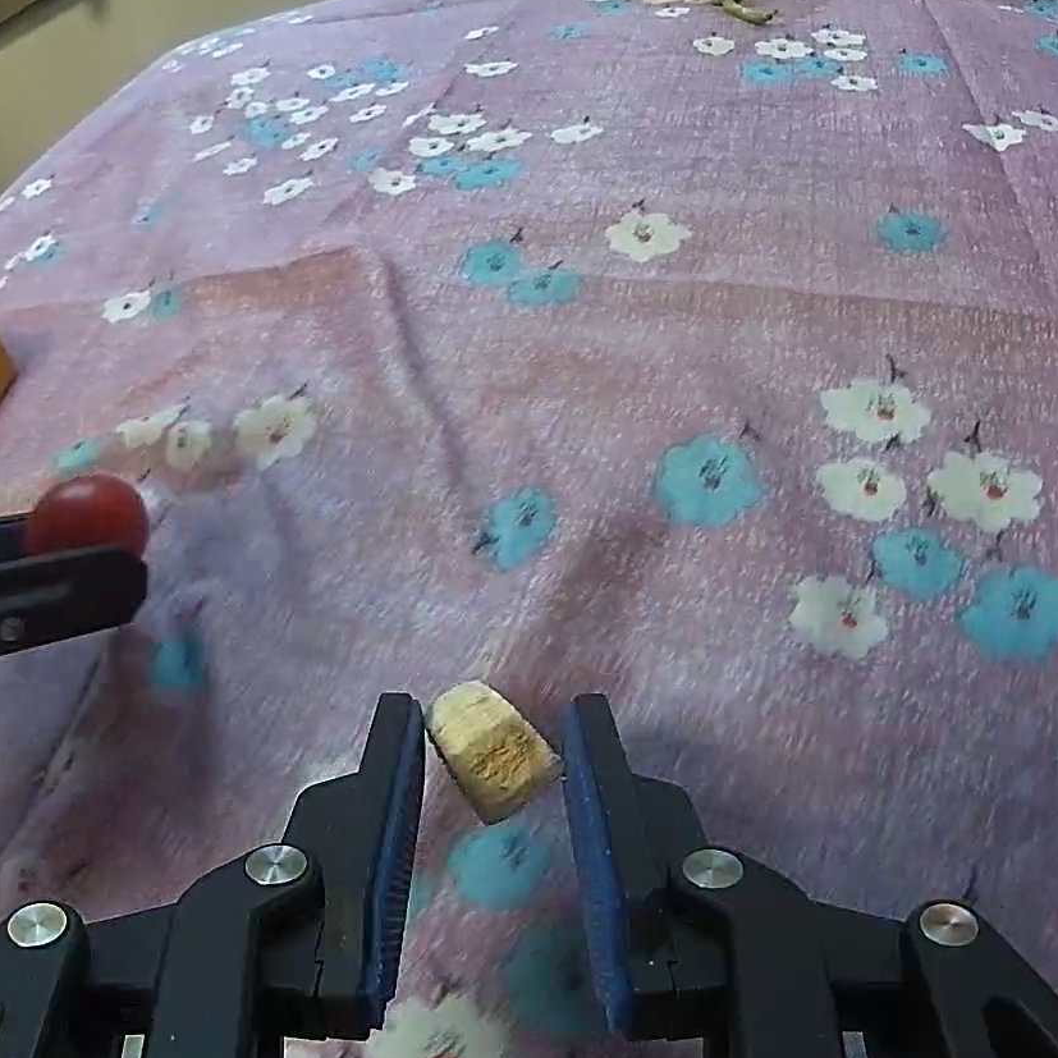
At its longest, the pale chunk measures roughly 21 millimeters.
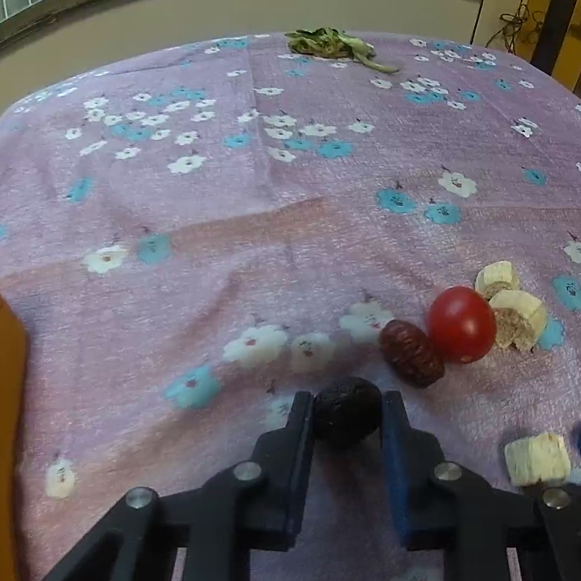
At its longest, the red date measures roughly 30 millimeters.
